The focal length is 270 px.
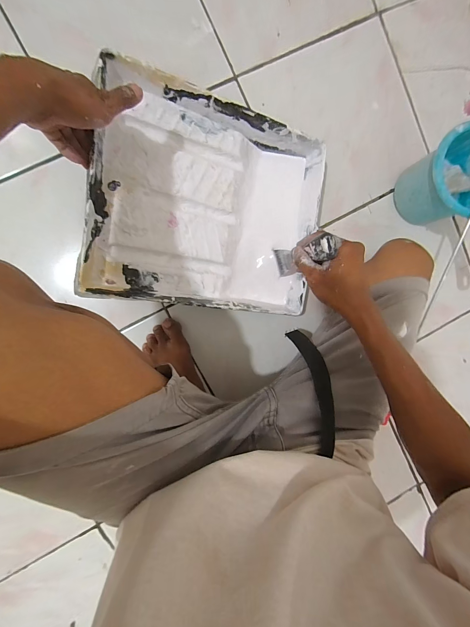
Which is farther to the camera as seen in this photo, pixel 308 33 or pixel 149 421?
pixel 308 33

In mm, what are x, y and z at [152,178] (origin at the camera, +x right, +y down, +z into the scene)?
(-119, -194, 390)

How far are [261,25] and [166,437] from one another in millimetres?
684

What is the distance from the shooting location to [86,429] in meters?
0.175

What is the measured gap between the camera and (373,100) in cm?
51.9

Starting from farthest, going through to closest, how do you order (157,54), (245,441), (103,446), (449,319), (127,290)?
(449,319)
(157,54)
(127,290)
(245,441)
(103,446)

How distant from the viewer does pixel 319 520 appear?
0.719 ft

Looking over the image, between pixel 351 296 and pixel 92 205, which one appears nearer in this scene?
pixel 351 296

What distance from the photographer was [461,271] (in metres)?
0.579

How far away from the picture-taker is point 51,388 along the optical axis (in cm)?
15.3

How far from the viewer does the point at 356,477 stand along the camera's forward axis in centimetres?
26.9

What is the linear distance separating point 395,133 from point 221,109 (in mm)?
369

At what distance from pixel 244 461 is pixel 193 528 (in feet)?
0.261

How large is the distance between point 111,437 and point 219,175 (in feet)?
1.292

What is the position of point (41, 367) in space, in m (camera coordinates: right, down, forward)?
(-0.105, 0.029, 0.147)

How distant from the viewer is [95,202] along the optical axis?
35.8 cm

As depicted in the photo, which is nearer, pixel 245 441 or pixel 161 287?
pixel 245 441

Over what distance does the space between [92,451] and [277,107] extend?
0.590 meters

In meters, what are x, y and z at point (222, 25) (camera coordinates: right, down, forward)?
(-0.022, -0.508, 0.477)

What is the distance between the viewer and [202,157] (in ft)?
1.364

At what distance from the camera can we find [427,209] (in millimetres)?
476

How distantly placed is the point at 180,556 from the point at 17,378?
0.146 metres

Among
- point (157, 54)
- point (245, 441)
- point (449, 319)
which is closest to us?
point (245, 441)
